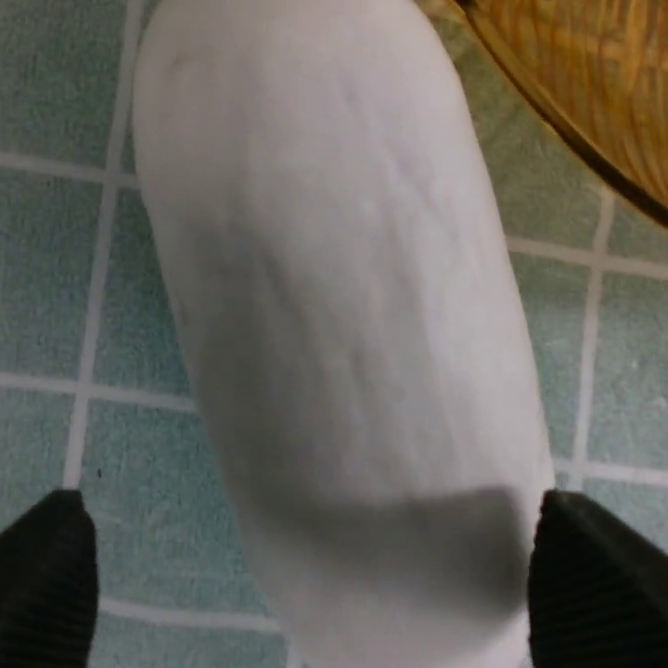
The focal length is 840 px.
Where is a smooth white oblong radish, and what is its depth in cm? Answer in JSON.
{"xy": [332, 305], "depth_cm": 11.0}
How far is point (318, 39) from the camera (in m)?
0.111
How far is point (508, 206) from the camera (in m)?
0.161
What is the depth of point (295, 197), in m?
0.108
